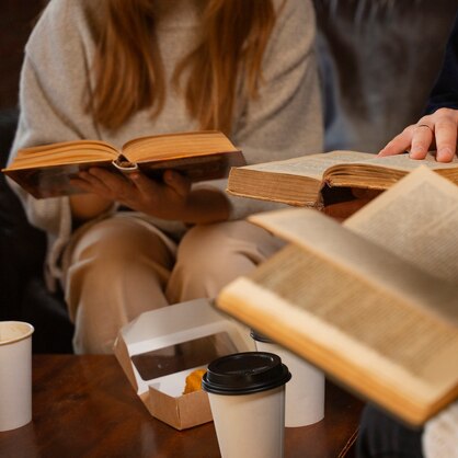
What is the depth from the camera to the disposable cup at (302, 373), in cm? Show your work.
Edge pixels: (253, 331), (290, 427)
Real size across the view ≈ 12.4 cm
Apparent size = sqrt((290 - 253)^2 + (427 - 331)^2) = 103 px
Focal length ≈ 1590 px
Distance = focal length * real size / apparent size = 1590 * 12.4 / 103 = 191.4 cm
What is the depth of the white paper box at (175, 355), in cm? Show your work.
Edge pixels: (209, 300), (144, 405)
Real size across the view ≈ 16.1 cm
Apparent size = sqrt((209 - 144)^2 + (405 - 300)^2) = 123 px
Distance = focal length * real size / apparent size = 1590 * 16.1 / 123 = 208.1 cm
